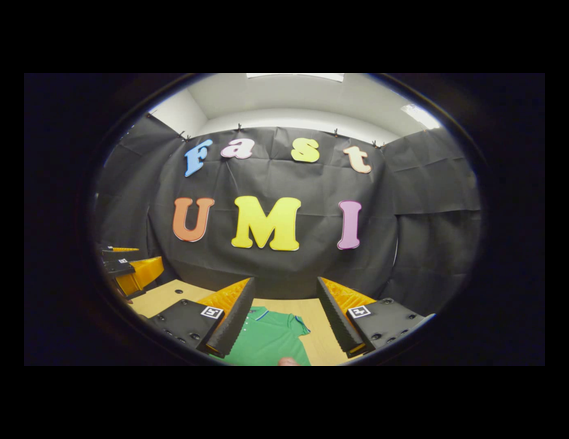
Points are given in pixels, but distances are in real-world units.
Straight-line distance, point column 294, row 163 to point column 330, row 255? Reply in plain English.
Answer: roughly 645 mm
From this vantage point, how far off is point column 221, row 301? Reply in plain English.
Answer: 76 mm from the camera.
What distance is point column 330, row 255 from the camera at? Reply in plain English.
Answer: Close to 643 mm.
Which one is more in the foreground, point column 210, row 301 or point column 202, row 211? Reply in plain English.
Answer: That would be point column 210, row 301.
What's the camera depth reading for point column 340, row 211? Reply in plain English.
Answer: The camera is 683 mm from point column 340, row 211.
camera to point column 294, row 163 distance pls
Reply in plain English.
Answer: About 730 mm.
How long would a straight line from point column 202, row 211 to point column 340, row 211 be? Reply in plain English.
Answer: I'd say 784 mm.
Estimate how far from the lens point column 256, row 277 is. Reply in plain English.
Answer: Looks like 612 mm.
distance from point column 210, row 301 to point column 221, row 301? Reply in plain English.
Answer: Approximately 9 mm.
